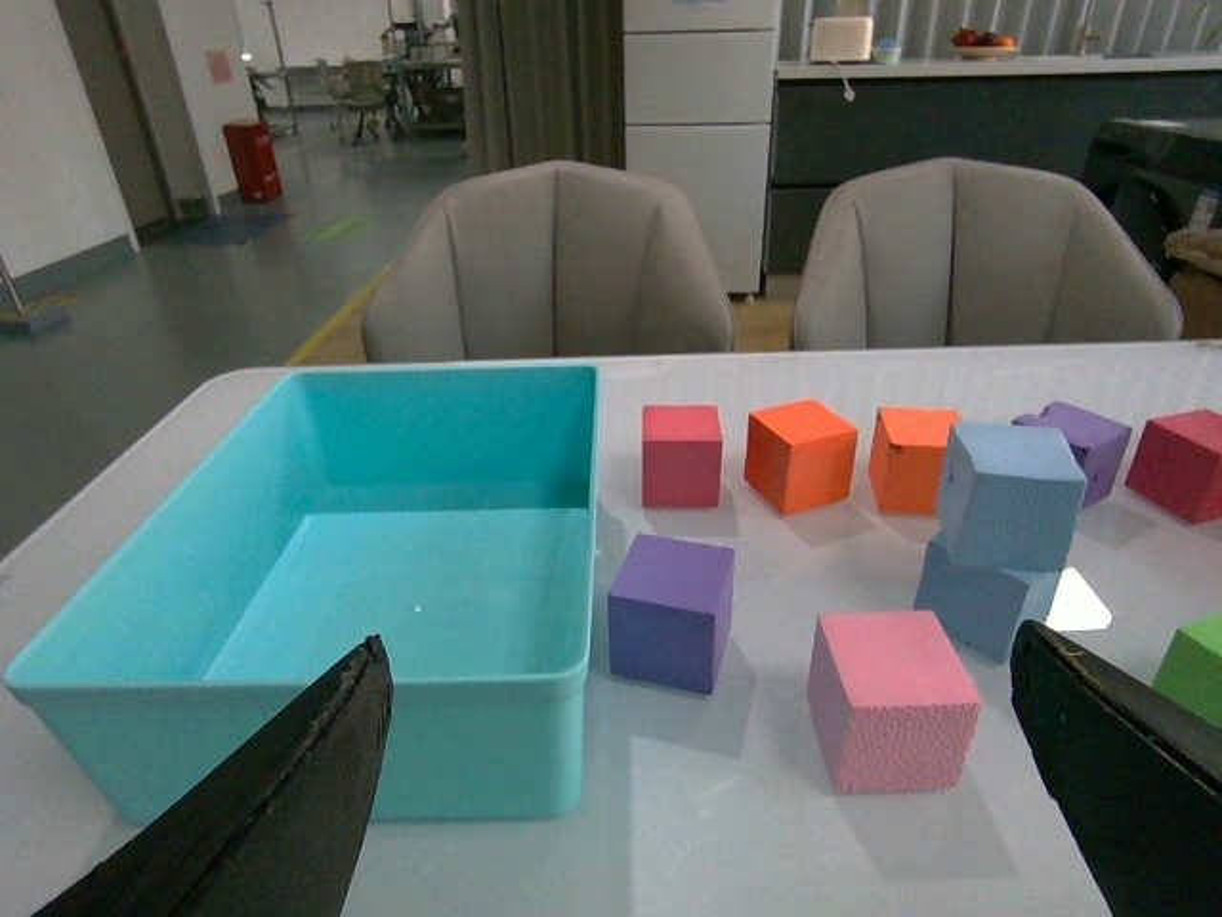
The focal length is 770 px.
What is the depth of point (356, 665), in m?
0.091
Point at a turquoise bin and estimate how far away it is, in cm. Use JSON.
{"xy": [306, 660], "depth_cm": 45.0}
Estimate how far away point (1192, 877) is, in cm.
7.3
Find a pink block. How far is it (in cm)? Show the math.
Pixel: (892, 700)
Edge pixels: (894, 612), (894, 791)
Size in pixels = 791 − 612 = 179 px
Actual size ≈ 8.5 cm
Distance = focal length × actual size ÷ size in pixels = 770 × 8.5 ÷ 179 = 36.6 cm
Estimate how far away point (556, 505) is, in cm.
58.9
